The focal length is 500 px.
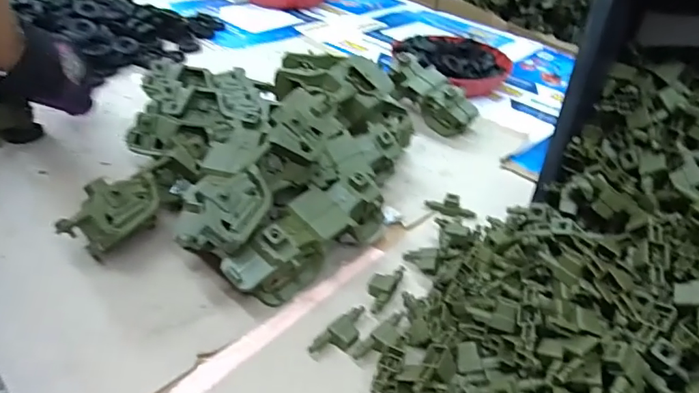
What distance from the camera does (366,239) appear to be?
0.58 meters

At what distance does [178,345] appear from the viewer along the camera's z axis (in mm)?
489

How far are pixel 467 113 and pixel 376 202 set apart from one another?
32.3 centimetres

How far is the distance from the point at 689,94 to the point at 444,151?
37.6 cm

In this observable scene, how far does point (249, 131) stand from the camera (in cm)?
63.6

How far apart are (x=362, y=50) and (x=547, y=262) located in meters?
0.81

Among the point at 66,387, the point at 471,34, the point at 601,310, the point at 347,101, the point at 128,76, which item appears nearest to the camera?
the point at 601,310

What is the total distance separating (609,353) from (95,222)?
500 mm

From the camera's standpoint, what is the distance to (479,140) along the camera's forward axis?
82.4cm

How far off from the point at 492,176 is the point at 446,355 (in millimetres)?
360

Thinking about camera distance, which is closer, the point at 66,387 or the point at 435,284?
the point at 66,387

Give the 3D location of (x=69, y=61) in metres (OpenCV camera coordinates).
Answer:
(-0.374, -0.185, 0.734)

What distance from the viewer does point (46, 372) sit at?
1.546 feet

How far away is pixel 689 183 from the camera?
16.26 inches

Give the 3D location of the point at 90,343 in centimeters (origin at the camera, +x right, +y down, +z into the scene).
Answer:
(-22.9, 13.2, 49.4)

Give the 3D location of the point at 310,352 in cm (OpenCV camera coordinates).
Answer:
(-3.3, 14.4, 47.9)

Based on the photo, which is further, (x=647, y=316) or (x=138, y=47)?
(x=138, y=47)

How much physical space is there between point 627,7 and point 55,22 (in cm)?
98.5

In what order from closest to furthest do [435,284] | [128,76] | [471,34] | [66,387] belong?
[66,387], [435,284], [128,76], [471,34]

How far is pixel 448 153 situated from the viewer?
0.78 metres

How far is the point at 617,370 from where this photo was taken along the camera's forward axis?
364 millimetres

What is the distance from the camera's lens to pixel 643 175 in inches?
18.24
